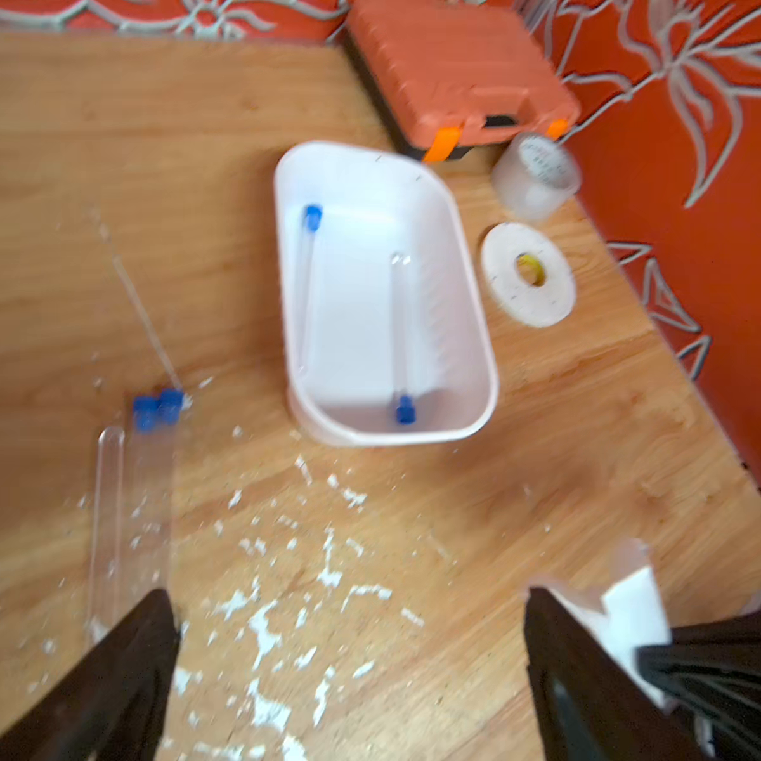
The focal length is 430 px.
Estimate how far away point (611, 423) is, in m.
0.45
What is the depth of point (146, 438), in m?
0.30
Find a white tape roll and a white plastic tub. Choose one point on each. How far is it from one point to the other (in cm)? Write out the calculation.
White tape roll: pixel (537, 305), depth ~ 46.3 cm
White plastic tub: pixel (389, 204), depth ~ 42.5 cm
Offset across the image ~ 18.6 cm
Depth offset = 46.3 - 42.5 = 3.8 cm
Total distance = sqrt(offset across the image**2 + depth offset**2) = sqrt(18.6**2 + 3.8**2) = 19.0 cm
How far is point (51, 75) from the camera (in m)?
0.38
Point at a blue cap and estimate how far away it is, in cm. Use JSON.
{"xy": [406, 413], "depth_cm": 36.2}
